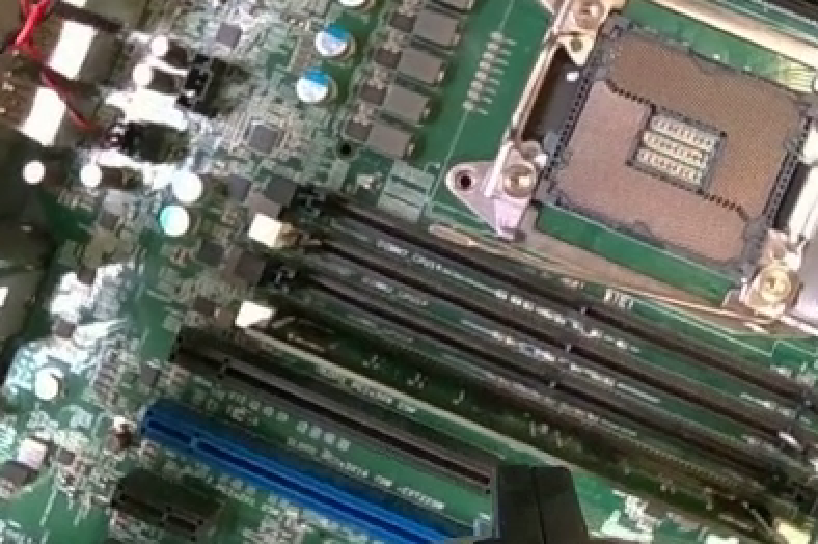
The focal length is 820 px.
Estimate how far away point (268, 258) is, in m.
0.201
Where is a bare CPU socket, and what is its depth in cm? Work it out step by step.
Location: (671, 148)
Endpoints: (578, 109), (783, 188)
Apparent size = √((783 − 578)² + (188 − 109)²) = 220 px
Physical size ≈ 5.6 cm
Distance = focal length × physical size ÷ apparent size = 820 × 5.6 ÷ 220 = 20.9 cm
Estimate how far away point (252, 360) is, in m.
0.211
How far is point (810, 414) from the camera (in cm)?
20.1
